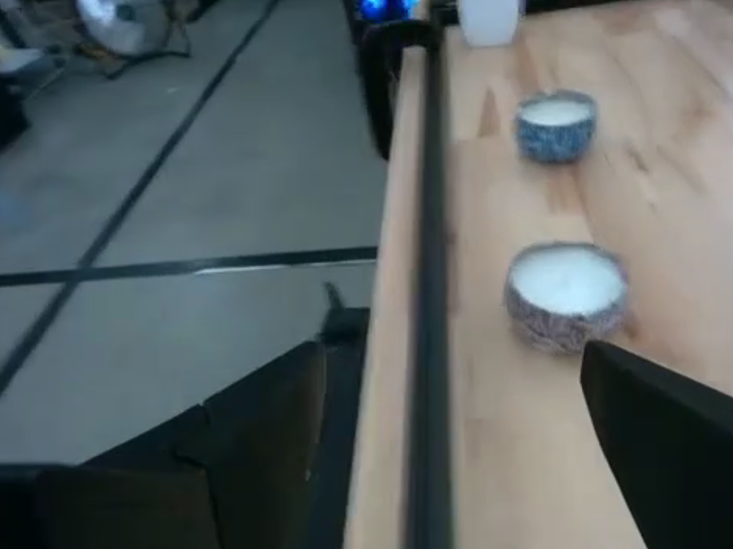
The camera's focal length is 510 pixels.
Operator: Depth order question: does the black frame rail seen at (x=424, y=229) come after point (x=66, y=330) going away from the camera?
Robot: No
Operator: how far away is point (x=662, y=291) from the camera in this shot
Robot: 27.7 cm
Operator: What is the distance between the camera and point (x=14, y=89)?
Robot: 328.4 cm
